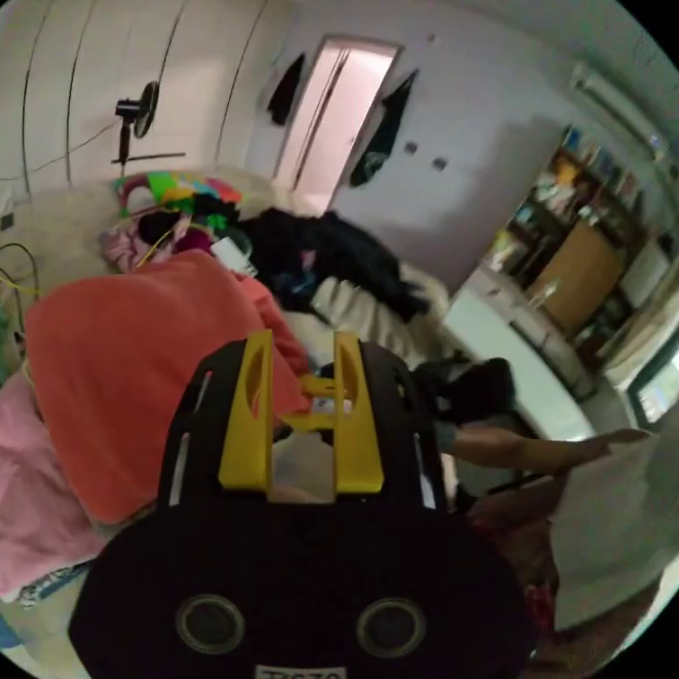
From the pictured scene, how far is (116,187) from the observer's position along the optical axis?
793 millimetres

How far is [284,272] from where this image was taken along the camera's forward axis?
0.794m

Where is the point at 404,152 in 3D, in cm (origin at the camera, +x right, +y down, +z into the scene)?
(60.2, -160.2, 179.3)

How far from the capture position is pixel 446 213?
1896 mm

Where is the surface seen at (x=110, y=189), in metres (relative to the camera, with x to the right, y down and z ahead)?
(-1.108, -0.740, 0.766)

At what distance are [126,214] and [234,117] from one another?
88.68 inches

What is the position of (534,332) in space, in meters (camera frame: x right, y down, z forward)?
(1.348, -0.038, 1.451)

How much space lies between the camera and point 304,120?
203.8 cm

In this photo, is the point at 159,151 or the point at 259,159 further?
the point at 259,159

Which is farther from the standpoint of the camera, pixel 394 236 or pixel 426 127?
pixel 394 236

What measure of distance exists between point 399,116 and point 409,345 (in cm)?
204.1

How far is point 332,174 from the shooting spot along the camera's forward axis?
2.289 m

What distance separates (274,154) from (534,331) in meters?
3.002

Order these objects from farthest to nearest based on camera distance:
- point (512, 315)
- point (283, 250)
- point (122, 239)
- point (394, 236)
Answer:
point (394, 236) > point (512, 315) > point (283, 250) > point (122, 239)

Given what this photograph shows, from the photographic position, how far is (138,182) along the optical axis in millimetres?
790

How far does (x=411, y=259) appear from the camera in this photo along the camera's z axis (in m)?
2.258

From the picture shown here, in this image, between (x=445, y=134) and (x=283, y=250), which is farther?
(x=445, y=134)

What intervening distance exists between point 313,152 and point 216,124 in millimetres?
1098

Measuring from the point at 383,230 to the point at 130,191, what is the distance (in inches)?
81.32

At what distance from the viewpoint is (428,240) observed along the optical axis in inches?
82.32

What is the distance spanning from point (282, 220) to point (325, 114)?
2.102 metres

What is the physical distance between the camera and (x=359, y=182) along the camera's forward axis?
82.64 inches

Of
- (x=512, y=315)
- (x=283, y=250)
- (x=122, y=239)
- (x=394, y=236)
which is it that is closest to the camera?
(x=122, y=239)
